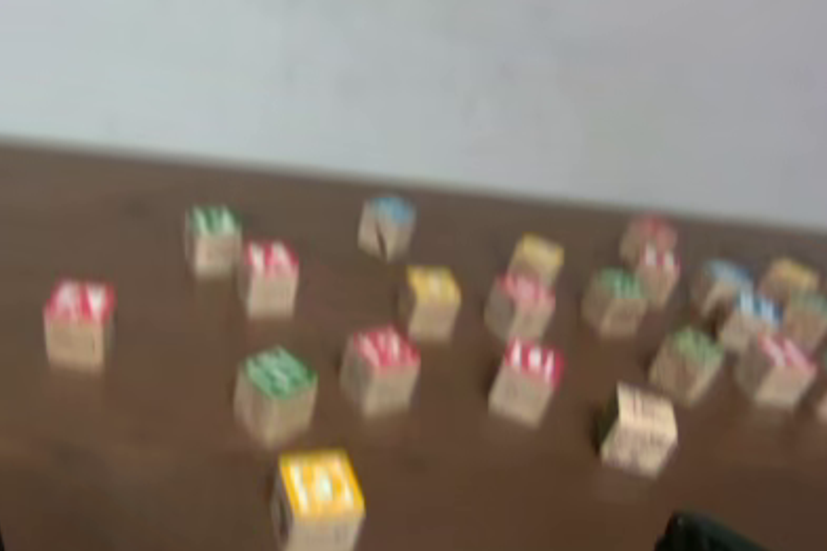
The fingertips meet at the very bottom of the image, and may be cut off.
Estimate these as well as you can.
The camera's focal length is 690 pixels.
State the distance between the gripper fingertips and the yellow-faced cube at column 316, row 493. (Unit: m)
Approximately 0.186m.
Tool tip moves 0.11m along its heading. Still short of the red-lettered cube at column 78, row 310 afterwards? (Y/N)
Y.
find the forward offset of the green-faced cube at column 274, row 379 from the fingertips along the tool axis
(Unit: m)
Close to 0.209m.
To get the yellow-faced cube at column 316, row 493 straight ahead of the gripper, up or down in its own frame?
Move down.
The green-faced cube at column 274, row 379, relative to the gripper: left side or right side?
I'd say left.
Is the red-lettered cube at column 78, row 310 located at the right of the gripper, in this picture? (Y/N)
N.
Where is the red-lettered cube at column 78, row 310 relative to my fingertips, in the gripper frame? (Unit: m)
It's 0.125m to the left, 0.081m down and 0.240m forward.
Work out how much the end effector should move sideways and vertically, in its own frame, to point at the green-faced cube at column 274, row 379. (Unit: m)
To center the green-faced cube at column 274, row 379 on the tool axis, the gripper moves 0.024m to the left and 0.103m down.
